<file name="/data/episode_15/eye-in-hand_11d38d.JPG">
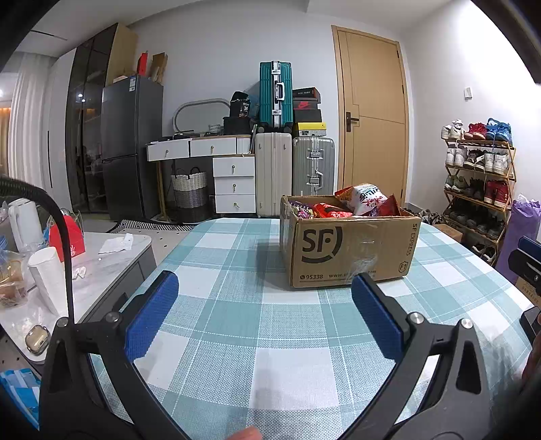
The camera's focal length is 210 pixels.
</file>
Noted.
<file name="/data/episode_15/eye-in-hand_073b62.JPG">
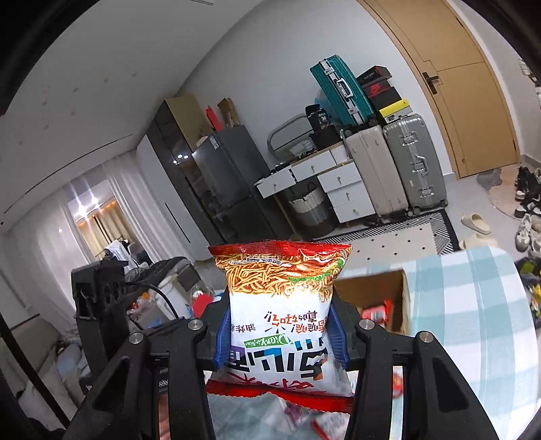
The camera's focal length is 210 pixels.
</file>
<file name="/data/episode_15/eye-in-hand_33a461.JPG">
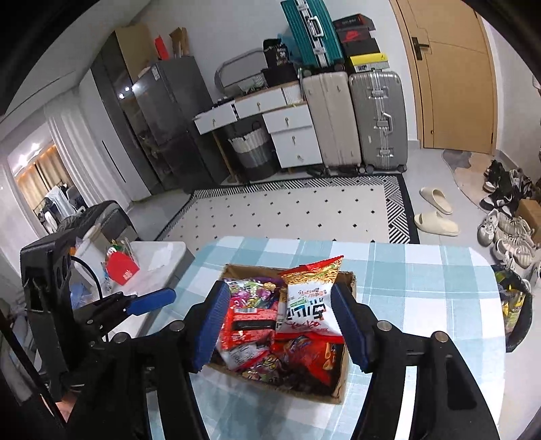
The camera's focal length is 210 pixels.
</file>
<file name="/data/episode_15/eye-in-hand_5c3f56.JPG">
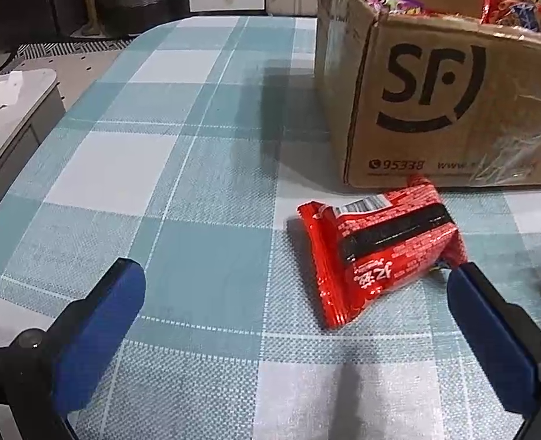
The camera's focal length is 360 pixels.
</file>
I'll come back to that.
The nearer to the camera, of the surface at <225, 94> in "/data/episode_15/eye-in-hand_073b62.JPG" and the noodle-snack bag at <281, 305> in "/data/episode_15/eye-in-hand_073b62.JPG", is the noodle-snack bag at <281, 305> in "/data/episode_15/eye-in-hand_073b62.JPG".
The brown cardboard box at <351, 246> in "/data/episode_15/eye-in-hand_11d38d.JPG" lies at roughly 0.27 metres from the camera.
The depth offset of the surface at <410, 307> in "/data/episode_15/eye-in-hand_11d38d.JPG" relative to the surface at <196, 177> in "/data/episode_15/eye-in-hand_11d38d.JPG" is -1.81 metres.
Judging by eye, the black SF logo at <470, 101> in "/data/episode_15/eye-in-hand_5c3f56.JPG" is 0.17 metres from the camera.
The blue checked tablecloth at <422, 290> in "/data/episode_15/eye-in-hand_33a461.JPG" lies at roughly 0.30 metres from the camera.
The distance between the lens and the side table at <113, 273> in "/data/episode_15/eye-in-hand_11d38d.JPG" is 0.48 metres.
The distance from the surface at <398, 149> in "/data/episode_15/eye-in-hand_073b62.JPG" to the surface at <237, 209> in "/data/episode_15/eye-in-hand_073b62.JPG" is 2.15 metres.
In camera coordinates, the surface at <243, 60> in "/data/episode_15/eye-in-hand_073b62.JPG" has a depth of 2.12 metres.
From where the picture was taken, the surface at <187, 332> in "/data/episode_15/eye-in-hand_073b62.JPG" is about 0.07 metres away.
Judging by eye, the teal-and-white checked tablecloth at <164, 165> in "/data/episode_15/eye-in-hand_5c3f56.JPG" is 0.23 metres from the camera.
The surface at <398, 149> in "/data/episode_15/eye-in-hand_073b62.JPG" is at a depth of 1.46 metres.
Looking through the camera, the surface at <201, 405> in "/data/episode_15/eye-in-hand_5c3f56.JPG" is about 0.14 metres away.
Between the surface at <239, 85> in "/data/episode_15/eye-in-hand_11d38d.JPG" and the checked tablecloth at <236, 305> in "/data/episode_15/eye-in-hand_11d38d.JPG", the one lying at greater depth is the surface at <239, 85> in "/data/episode_15/eye-in-hand_11d38d.JPG".
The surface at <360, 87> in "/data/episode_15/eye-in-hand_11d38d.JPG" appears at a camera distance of 2.28 metres.
